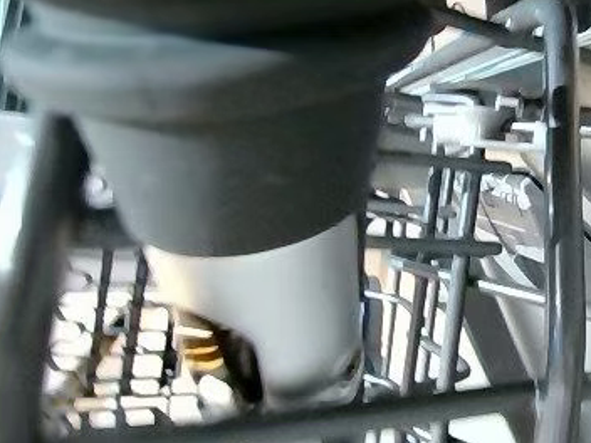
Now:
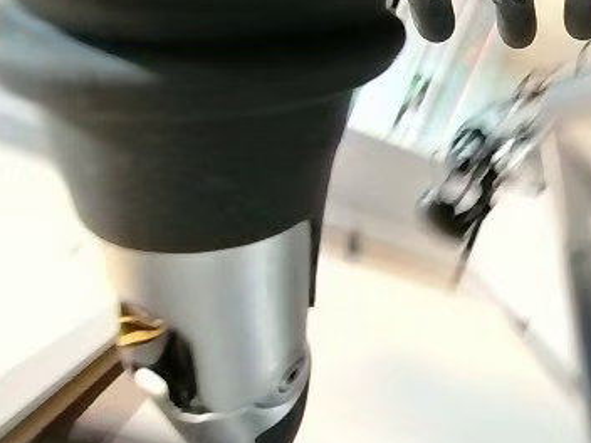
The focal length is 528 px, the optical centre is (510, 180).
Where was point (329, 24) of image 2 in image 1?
on the gripper
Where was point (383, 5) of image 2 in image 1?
on the gripper
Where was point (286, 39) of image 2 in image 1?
on the gripper
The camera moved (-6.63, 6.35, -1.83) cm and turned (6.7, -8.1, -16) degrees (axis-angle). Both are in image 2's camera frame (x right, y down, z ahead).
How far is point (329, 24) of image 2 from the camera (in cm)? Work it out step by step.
Match in image 1: it moves with the camera, so can't triangulate
Estimated depth ≈ 6.8 cm
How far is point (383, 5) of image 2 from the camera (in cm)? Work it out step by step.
Match in image 1: it moves with the camera, so can't triangulate
Estimated depth ≈ 7.2 cm
